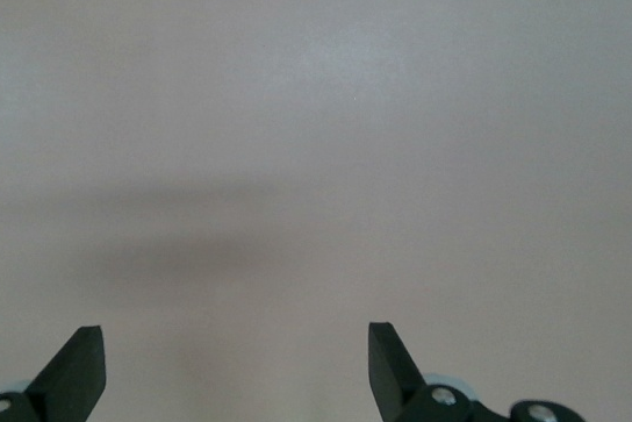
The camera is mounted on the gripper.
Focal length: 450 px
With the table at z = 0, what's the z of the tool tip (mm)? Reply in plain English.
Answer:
I'd estimate 456 mm.
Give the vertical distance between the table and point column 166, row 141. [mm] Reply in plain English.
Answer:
Its height is 0 mm.
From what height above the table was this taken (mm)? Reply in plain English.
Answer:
The camera is at 610 mm.
